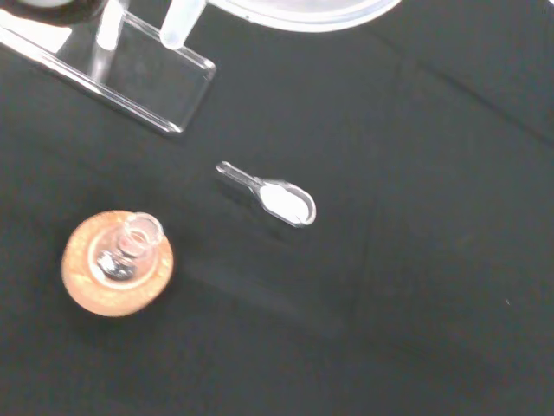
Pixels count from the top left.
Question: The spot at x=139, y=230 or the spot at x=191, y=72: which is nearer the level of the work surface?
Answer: spot at x=191, y=72

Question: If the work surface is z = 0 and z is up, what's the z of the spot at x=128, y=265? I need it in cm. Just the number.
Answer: 4.0

